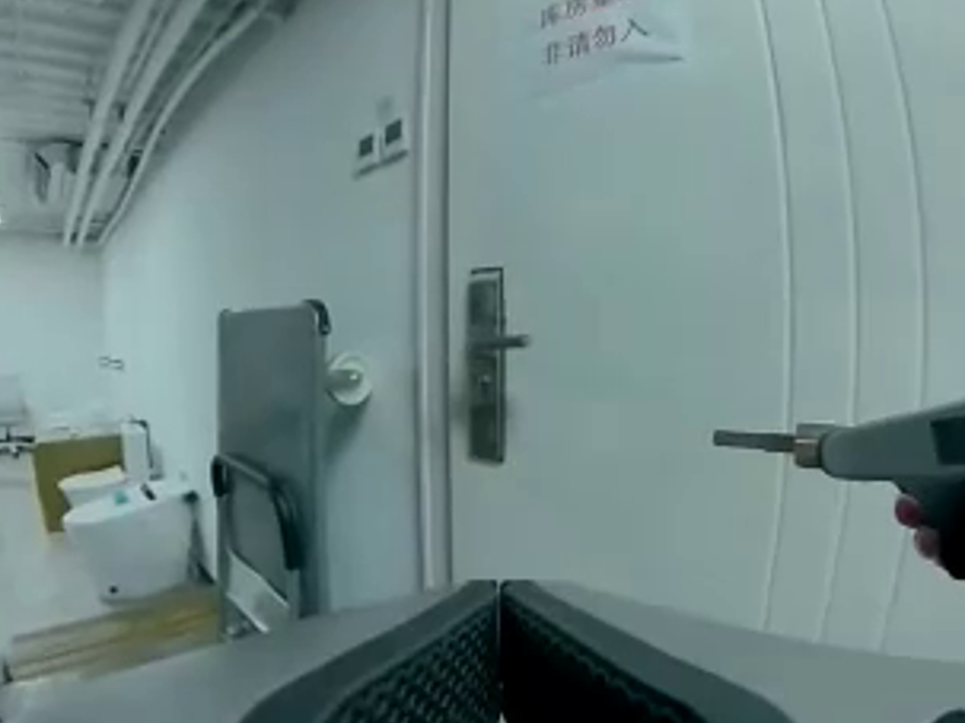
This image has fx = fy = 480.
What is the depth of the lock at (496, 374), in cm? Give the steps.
Actual size ≈ 33.6 cm
Endpoints: (496, 269), (496, 463)
Apparent size = 463 - 269 = 194 px
Depth = focal length · actual size / apparent size = 480 · 33.6 / 194 = 83.1 cm
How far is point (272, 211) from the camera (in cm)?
146.1
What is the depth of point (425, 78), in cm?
93.8
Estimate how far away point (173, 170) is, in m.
2.328
